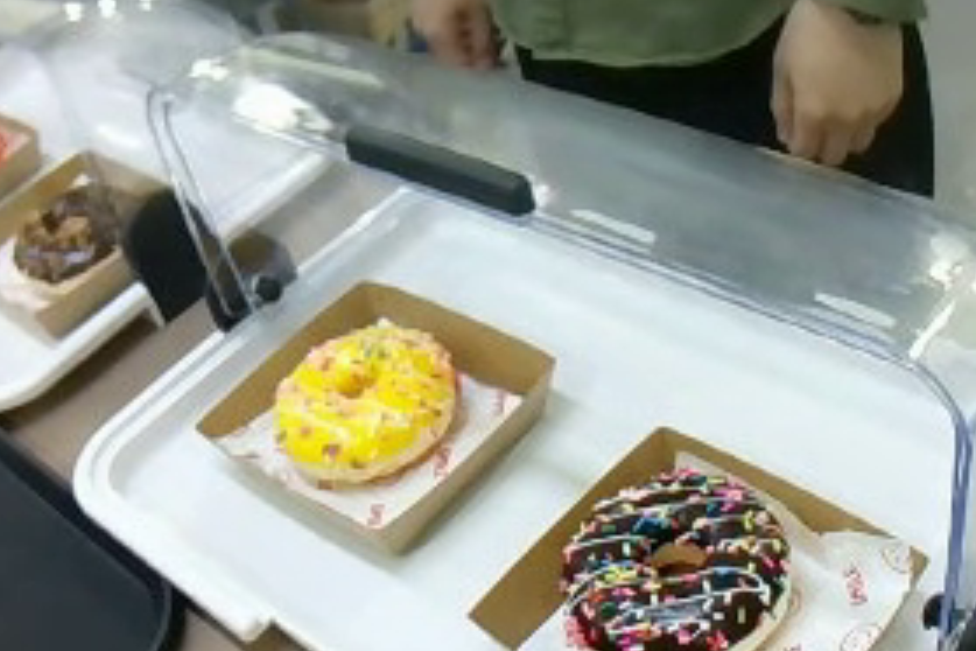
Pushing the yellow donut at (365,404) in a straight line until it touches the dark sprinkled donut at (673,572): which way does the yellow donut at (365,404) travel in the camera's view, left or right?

Right

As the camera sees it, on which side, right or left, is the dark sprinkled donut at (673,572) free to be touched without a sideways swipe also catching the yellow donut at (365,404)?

Right

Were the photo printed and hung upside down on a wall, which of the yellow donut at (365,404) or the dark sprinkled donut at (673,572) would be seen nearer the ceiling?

The dark sprinkled donut

